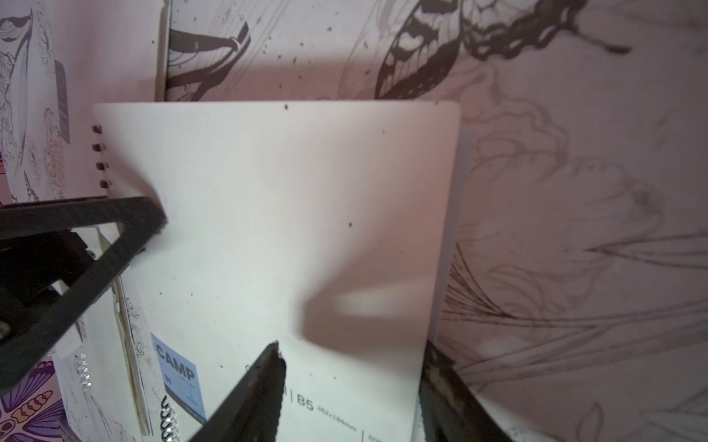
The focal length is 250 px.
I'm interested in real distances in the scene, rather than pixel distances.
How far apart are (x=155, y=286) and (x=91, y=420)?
1.460 feet

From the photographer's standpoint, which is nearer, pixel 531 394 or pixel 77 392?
pixel 531 394

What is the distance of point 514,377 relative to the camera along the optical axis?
8.3 centimetres

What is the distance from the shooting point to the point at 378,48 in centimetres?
9.0

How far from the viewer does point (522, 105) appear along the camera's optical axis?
72 mm

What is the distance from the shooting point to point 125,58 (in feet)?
0.541

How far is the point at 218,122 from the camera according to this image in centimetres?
9.7

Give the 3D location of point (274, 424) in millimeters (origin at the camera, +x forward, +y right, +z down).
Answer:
(87, -26, 68)

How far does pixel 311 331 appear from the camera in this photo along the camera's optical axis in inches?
4.23

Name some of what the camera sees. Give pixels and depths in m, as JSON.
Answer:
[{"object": "notebook", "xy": [306, 183], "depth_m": 0.089}]

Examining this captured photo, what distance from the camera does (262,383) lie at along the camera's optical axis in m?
0.075

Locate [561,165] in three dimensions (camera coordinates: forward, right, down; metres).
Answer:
(0.070, 0.060, -0.013)

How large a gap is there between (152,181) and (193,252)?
0.130 ft

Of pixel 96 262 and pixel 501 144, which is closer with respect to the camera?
pixel 501 144

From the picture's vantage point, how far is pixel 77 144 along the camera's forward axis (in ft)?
0.750

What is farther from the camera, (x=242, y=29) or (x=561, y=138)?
(x=242, y=29)

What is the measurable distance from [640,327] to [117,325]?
0.382 m

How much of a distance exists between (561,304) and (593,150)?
0.042m
